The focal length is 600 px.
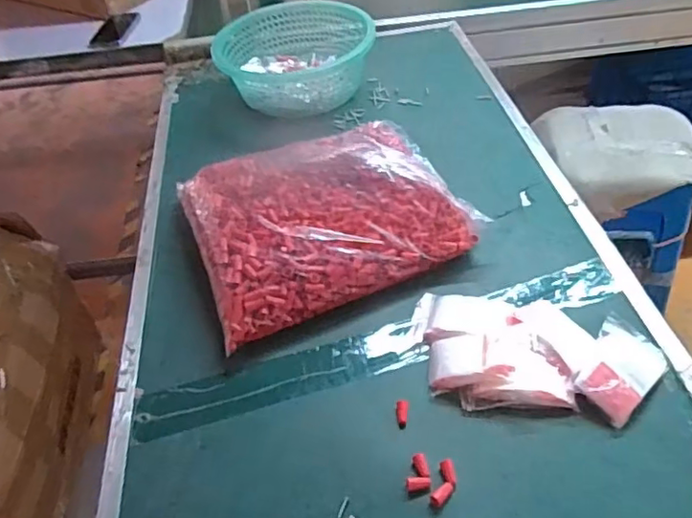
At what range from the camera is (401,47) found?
1160mm

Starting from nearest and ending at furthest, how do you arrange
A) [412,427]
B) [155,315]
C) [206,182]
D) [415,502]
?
[415,502], [412,427], [155,315], [206,182]

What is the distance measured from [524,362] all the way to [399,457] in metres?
0.160

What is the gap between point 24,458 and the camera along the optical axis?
1.124 metres

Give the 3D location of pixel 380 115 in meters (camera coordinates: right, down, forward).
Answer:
(0.061, -0.246, 1.023)

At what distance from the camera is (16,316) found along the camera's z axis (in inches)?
48.71

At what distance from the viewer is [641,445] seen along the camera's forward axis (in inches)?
21.97

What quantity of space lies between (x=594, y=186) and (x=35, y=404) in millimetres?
1180

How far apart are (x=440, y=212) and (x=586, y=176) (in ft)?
1.865

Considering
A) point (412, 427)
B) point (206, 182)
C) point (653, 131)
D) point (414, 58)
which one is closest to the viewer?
point (412, 427)

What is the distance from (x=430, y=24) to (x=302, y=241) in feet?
2.437

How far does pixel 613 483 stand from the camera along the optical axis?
0.536 m

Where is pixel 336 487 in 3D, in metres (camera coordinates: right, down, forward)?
(-0.008, 0.212, 0.552)

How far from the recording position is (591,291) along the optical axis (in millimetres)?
681

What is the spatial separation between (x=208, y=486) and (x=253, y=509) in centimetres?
5.2

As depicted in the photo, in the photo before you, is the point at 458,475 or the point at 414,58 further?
the point at 414,58

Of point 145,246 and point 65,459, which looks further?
point 65,459

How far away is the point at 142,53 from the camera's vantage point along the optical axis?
4.492ft

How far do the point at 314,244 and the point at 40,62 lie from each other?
3.184ft

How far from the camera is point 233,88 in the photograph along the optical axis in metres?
1.111

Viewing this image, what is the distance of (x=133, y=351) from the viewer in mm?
701

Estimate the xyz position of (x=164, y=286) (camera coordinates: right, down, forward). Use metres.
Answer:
(-0.232, 0.035, 0.774)

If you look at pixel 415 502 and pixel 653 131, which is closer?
pixel 415 502
